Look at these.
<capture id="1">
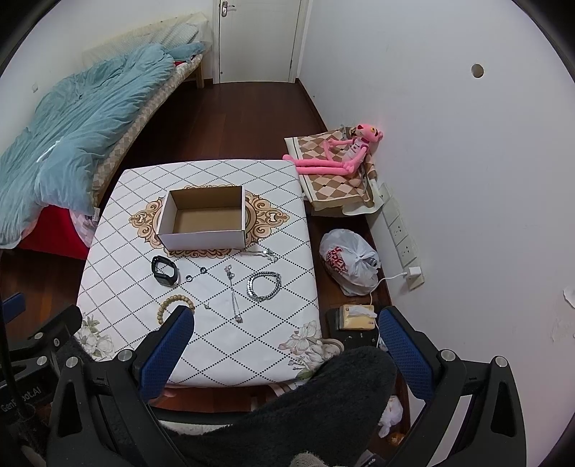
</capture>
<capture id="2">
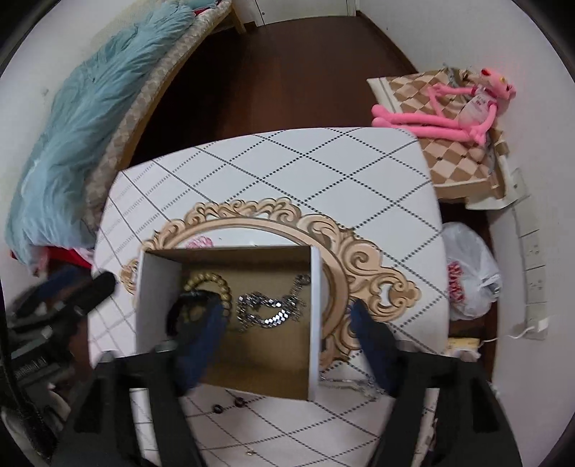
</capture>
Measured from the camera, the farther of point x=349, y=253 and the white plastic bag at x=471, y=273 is the white plastic bag at x=471, y=273.
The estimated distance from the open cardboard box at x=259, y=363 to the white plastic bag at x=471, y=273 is 52.6 cm.
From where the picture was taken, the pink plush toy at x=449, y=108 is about 45.6 cm away.
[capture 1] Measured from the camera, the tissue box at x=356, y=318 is 76.7 cm away.
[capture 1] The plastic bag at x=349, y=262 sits 77.8 cm from the camera.
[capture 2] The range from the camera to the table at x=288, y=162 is 26.7 cm.
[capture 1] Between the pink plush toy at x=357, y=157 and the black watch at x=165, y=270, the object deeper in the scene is the pink plush toy.
